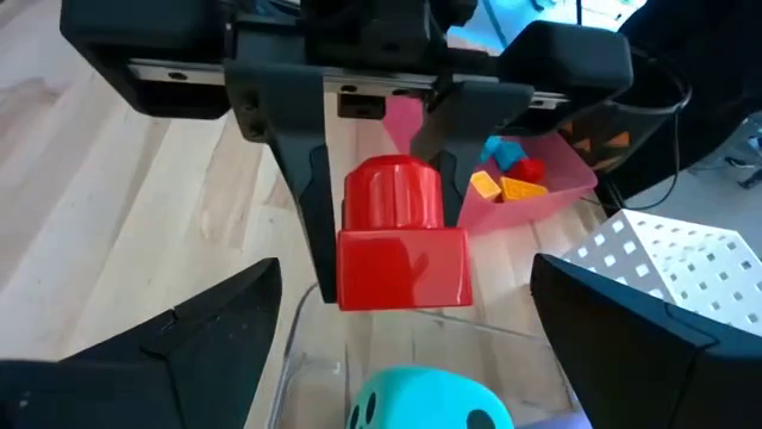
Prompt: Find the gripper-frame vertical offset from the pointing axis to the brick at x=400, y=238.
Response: Up 1.8 cm

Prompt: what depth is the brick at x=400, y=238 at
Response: Approximately 9.2 cm

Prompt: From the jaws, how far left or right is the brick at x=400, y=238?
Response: Left 0.6 cm

